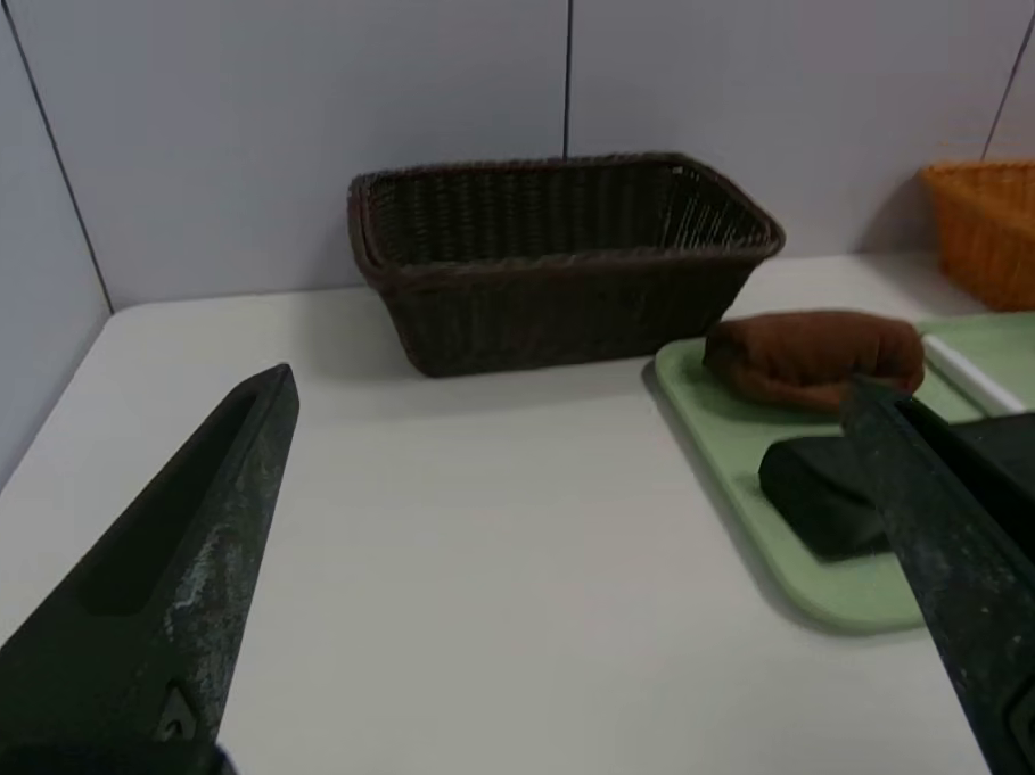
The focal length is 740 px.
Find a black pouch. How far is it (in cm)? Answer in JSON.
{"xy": [812, 479], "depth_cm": 39.3}
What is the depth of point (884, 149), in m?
0.658
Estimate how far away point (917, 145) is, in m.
0.660
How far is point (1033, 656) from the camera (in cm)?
7.7
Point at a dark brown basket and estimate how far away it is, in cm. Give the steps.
Pixel: (543, 263)
Edges: (366, 277), (784, 238)
Apparent span = √((784 - 366)² + (277 - 238)²) = 420 px
True span ≈ 28.1 cm
Depth = focal length × true span / apparent span = 740 × 28.1 / 420 = 49.5 cm
